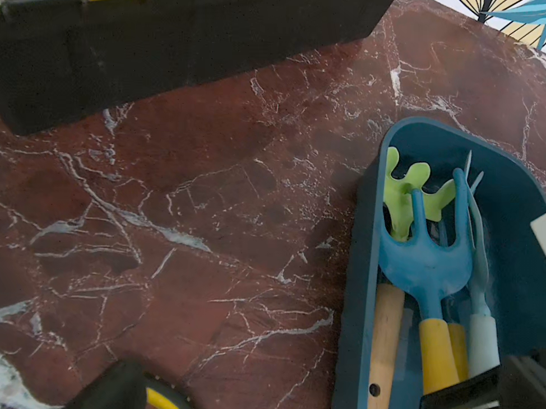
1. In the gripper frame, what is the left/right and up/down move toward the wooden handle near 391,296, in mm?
Right: 50 mm; down: 113 mm.
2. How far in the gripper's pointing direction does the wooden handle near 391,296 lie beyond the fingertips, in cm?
14 cm.
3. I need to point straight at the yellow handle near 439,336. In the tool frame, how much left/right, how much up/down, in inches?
Right: 3 in; down: 5 in.
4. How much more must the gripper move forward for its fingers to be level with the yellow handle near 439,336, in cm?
12 cm.
